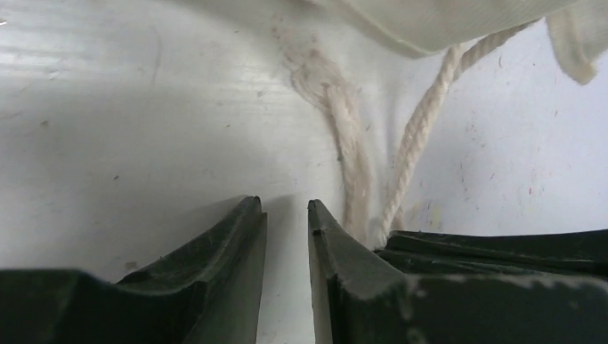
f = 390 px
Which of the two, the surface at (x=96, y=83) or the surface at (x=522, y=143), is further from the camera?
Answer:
the surface at (x=522, y=143)
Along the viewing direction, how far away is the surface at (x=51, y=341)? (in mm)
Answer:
31mm
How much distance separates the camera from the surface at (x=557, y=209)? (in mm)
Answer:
362mm
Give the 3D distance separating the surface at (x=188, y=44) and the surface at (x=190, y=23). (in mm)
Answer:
7mm
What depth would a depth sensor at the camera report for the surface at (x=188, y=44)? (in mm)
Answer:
129mm
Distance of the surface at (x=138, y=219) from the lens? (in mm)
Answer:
126mm
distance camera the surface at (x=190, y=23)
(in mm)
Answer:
128mm
